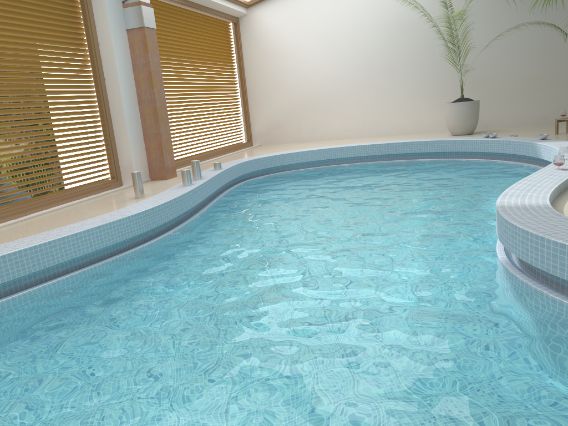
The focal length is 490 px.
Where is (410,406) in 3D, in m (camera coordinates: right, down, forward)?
(0.49, 0.76, 1.93)

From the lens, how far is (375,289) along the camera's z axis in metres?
3.13

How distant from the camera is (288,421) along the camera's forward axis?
1.91 m

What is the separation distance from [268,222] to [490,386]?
11.1 feet

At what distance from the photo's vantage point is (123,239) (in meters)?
4.50

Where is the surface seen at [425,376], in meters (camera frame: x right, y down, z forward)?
(0.61, 0.71, 2.12)

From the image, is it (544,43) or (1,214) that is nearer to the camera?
(1,214)

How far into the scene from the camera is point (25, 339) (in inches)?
114

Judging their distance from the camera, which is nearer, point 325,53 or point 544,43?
point 544,43

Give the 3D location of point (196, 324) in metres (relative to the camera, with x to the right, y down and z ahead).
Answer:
(-0.51, 0.65, 2.88)

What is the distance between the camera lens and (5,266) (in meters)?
3.60

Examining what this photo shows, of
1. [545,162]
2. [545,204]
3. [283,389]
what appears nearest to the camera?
[283,389]

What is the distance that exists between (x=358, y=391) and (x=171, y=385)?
2.78ft

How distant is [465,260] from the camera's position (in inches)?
137

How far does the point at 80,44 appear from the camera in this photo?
267 inches

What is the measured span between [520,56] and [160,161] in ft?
24.7

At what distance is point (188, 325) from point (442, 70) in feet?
30.6

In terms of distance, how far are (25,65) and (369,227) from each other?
459cm

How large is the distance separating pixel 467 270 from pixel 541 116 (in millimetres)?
8322

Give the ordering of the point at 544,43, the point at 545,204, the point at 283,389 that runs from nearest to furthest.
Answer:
the point at 283,389, the point at 545,204, the point at 544,43

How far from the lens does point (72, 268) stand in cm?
417

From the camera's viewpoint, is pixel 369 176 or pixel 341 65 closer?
pixel 369 176

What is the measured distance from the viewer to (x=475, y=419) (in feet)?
5.96
